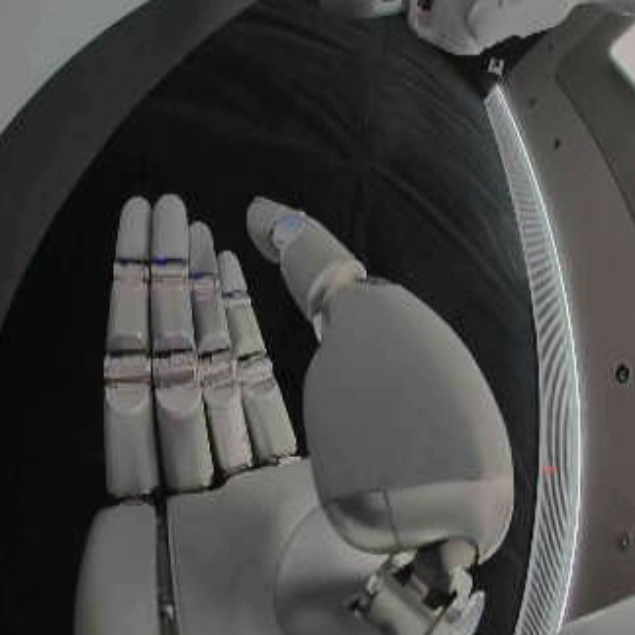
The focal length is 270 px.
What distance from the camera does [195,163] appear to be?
2.225 feet

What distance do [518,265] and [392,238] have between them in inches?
46.17

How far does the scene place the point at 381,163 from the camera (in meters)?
1.024

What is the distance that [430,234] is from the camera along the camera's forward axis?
1.074 meters

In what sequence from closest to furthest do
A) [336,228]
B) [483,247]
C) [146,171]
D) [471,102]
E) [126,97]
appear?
[126,97]
[146,171]
[336,228]
[483,247]
[471,102]

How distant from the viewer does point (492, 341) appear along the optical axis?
1166 mm

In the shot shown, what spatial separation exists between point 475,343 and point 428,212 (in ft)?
1.701

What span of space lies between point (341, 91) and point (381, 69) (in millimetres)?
433

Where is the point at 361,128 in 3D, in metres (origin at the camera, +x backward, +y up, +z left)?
(-1.021, 0.648, -0.197)

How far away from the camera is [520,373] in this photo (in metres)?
1.258

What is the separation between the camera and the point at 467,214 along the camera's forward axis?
1.263 metres

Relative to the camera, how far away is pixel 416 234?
1.030 metres

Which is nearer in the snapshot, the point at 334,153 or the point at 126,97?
the point at 126,97

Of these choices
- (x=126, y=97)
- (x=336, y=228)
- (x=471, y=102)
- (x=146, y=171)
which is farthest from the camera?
(x=471, y=102)

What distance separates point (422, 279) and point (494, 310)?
1.891 feet

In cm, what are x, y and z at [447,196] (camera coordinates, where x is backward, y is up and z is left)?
(-120.5, 48.4, -66.6)

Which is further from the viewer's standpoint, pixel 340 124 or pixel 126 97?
pixel 340 124

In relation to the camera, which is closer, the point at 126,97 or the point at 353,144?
the point at 126,97

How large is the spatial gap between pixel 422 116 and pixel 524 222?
1050mm

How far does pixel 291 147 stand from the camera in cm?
84.0

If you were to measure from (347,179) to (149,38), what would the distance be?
81.7 centimetres

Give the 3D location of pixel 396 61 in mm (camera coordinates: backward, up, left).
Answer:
(-1328, 1276, -519)

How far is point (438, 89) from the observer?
149.1 centimetres
